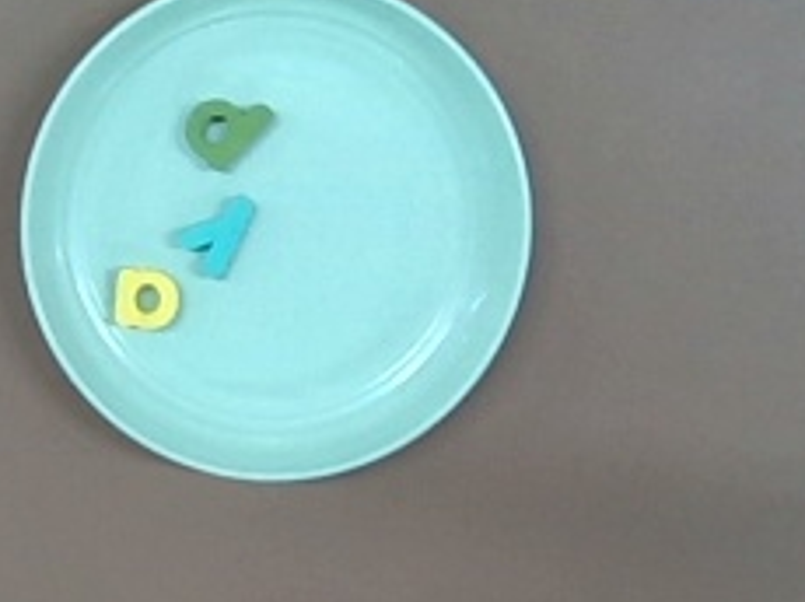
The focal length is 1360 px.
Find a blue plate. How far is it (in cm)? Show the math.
Pixel: (358, 316)
Edges: (22, 224), (530, 224)
Apparent size = 530 − 22 = 508 px
Physical size ≈ 19.8 cm
Distance from the camera = focal length × physical size ÷ apparent size = 1360 × 19.8 ÷ 508 = 53.0 cm
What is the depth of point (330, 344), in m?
0.559
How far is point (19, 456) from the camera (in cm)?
57.0
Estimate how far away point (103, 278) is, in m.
0.546
